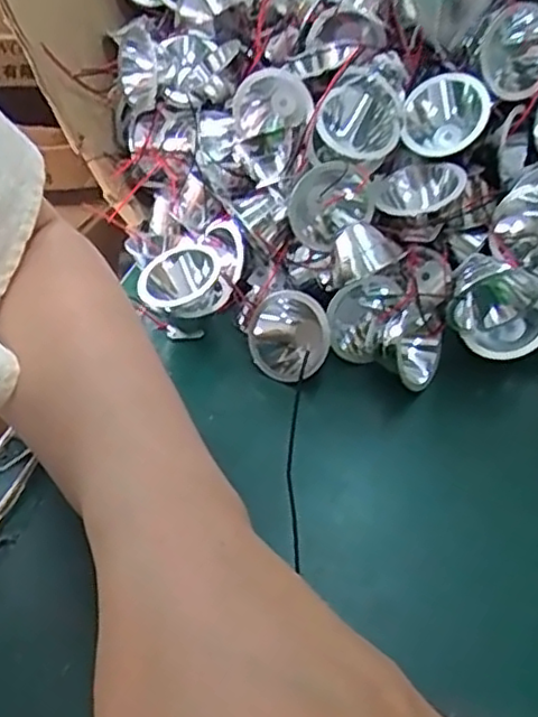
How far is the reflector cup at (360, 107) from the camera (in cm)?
36.6
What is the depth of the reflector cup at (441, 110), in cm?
37.8
